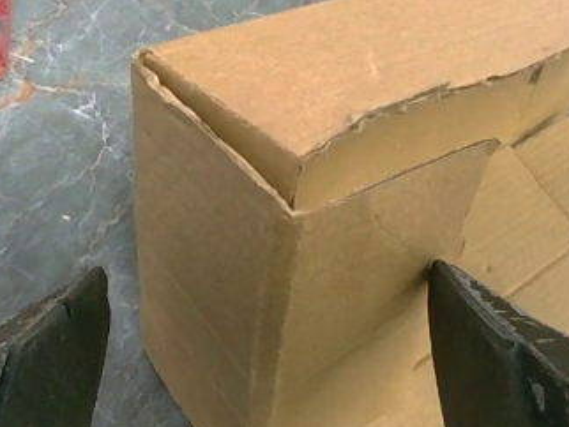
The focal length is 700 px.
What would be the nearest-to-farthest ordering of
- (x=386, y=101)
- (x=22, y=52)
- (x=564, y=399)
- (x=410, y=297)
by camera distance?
(x=564, y=399)
(x=386, y=101)
(x=410, y=297)
(x=22, y=52)

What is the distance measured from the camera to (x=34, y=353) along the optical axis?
0.102 m

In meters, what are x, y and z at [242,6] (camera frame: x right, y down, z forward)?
(-0.016, -0.082, 0.271)

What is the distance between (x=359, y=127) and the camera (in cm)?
11.2

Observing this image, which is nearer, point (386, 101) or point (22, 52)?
point (386, 101)

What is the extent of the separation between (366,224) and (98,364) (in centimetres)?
6.1

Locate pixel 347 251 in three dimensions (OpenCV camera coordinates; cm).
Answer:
(1.1, 0.7, 12.4)

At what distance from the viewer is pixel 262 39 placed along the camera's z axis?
13.5cm

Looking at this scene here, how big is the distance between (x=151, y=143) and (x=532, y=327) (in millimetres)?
76

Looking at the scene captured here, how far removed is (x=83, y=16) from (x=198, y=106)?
141mm

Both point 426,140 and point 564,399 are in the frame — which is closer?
point 564,399

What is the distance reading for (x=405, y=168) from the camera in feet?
0.412

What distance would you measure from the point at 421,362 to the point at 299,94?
0.132 m

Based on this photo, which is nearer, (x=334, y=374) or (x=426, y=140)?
(x=426, y=140)

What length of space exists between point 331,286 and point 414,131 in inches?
1.26

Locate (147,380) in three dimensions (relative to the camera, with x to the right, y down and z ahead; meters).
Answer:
(-0.038, 0.046, 0.191)

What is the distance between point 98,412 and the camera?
0.182m

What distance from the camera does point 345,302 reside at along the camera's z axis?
0.449 feet

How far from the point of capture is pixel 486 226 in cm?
26.3

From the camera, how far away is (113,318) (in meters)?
0.195

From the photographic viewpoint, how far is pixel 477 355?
0.375 ft

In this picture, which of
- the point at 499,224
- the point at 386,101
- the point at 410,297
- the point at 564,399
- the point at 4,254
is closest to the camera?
the point at 564,399

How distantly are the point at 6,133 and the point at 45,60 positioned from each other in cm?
3.1
